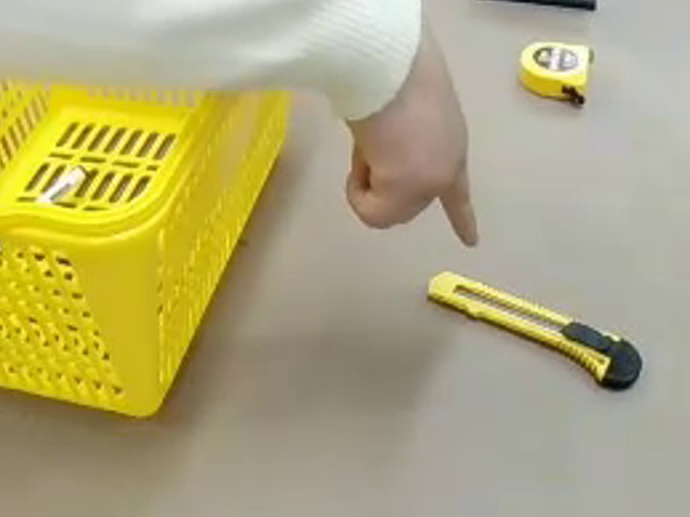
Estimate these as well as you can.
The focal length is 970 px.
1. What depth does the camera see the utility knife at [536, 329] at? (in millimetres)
593
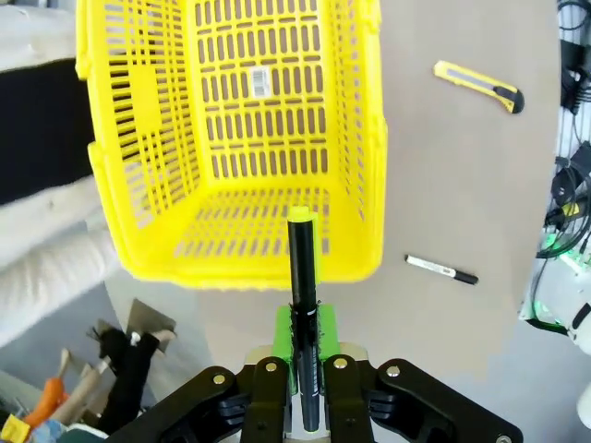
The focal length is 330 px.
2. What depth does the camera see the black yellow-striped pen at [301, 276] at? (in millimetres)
133
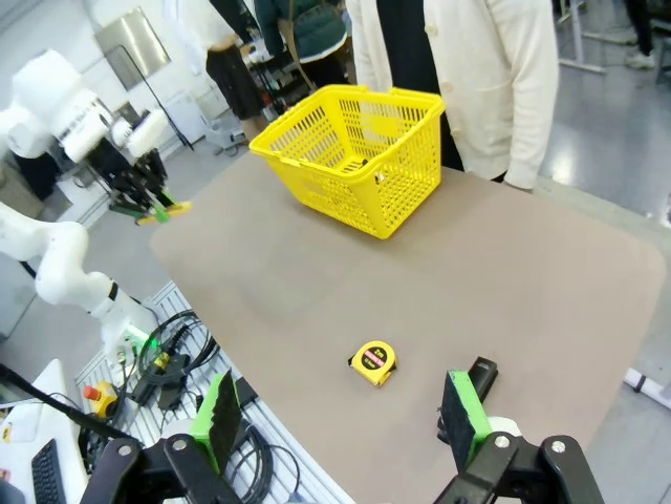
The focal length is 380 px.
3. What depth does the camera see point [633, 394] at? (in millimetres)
484
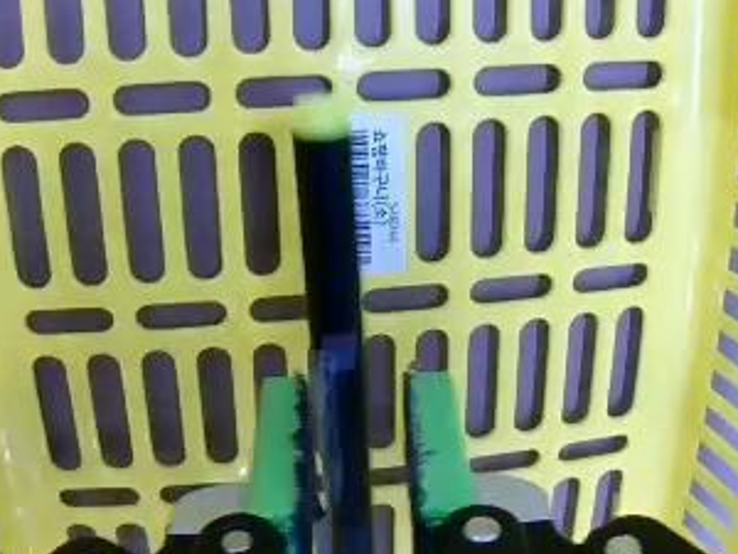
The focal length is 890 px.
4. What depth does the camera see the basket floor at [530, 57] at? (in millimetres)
201
